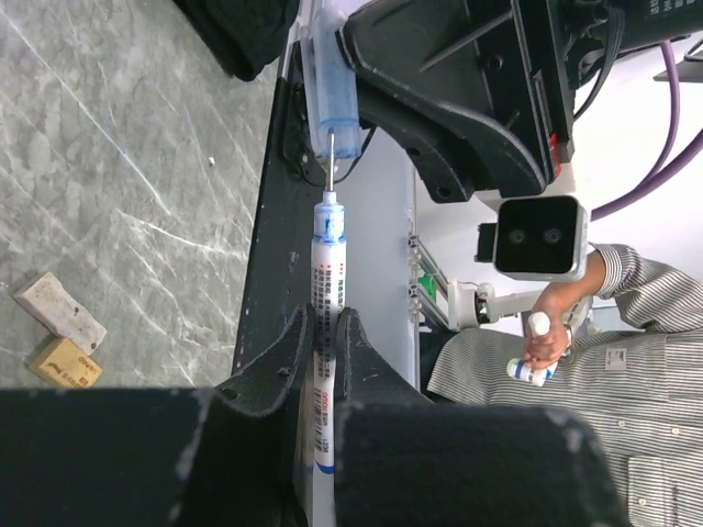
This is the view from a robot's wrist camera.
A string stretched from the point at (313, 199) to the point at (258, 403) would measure five hundred nineteen millimetres.
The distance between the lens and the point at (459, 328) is one thousand ninety-two millimetres.
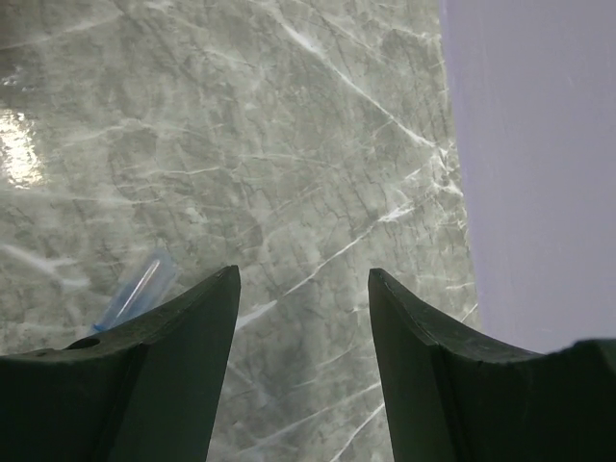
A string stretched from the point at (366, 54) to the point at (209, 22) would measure ninety-one millimetres.
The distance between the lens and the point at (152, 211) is one hundred forty-three millimetres.
